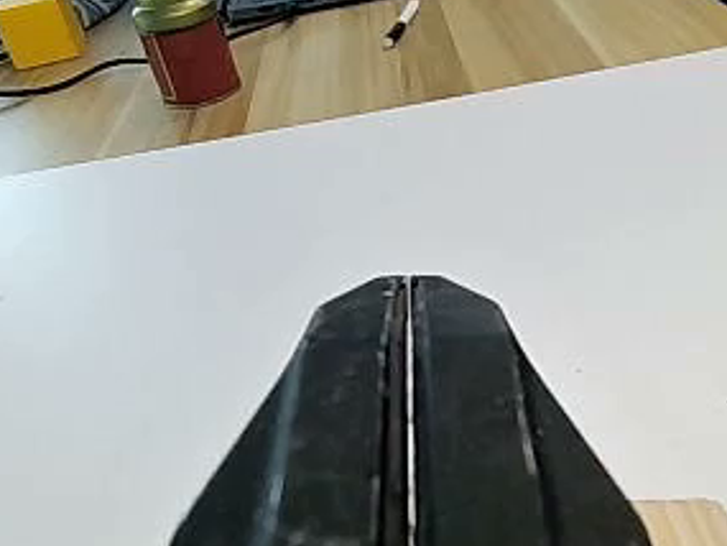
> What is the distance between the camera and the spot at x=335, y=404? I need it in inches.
3
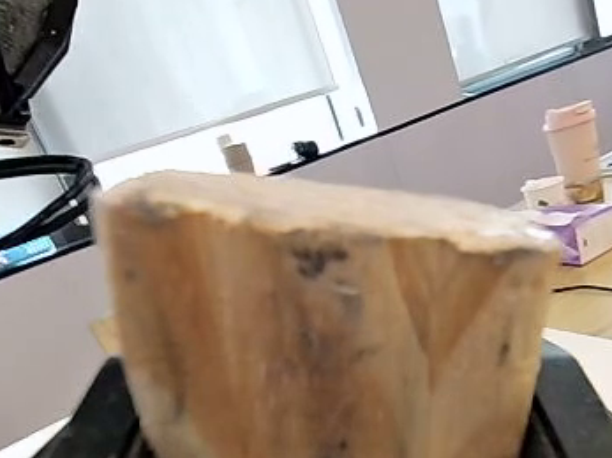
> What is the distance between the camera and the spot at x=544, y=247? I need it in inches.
2
